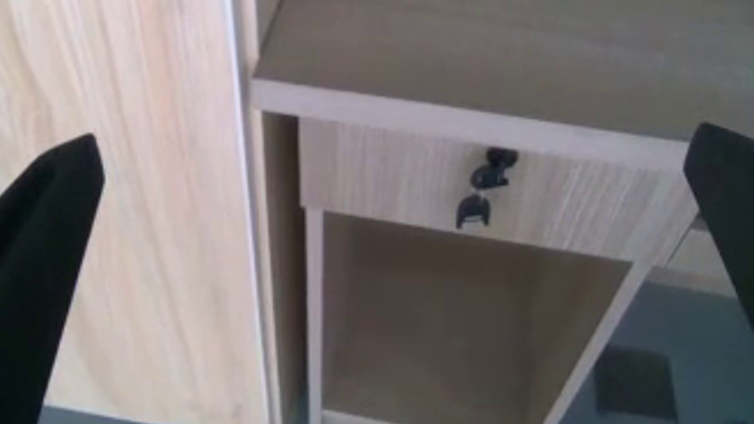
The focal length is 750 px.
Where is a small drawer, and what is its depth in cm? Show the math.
Position in the image: (583, 207)
Endpoints: (302, 163), (687, 222)
Size in pixels = √((687 - 302)² + (222 - 163)²) = 389 px
Physical size ≈ 29.2 cm
Distance = focal length · physical size / size in pixels = 750 · 29.2 / 389 = 56.3 cm
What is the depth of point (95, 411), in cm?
107.6
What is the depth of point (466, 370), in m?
1.039
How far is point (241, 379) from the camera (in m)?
0.888
